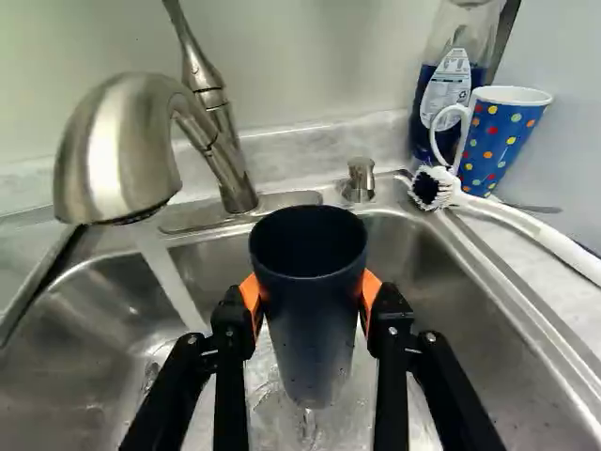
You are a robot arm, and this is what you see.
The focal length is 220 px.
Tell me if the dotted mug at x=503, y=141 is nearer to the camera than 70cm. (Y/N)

Y

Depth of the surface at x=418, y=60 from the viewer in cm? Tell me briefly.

The camera sees the surface at x=418, y=60 at a depth of 35.9cm.

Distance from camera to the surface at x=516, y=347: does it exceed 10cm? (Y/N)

Y

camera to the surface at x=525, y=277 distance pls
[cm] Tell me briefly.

The camera sees the surface at x=525, y=277 at a depth of 24.9cm.

